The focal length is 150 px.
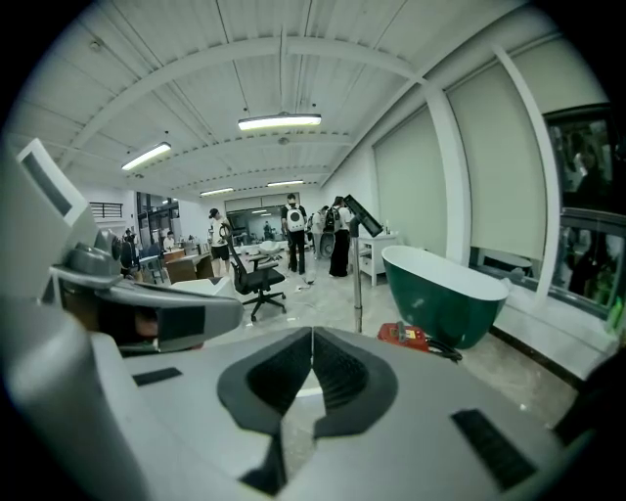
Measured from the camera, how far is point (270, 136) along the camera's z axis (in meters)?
2.365

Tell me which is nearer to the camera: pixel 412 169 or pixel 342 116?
pixel 412 169

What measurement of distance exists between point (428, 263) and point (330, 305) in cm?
127.0

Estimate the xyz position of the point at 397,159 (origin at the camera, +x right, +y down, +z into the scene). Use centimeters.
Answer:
(138.8, -155.7, 201.8)

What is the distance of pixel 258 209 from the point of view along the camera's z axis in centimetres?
459.2

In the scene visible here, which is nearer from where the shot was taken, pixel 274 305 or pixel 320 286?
pixel 274 305

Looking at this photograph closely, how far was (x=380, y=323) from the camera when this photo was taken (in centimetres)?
133.8

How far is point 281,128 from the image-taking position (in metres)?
2.241

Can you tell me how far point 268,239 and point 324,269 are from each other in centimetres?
254.6

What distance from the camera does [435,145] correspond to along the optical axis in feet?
4.234

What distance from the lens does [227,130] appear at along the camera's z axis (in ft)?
6.355

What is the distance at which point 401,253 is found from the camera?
5.339 ft

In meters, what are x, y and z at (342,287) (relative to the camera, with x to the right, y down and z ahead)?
(0.456, 0.547, 2.277)

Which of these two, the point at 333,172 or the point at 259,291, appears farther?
the point at 333,172

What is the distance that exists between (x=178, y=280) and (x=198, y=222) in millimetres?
3625

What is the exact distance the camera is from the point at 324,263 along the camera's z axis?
3.702m

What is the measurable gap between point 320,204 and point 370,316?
4.403 meters

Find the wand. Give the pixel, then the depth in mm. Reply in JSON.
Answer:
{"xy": [358, 287], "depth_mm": 641}
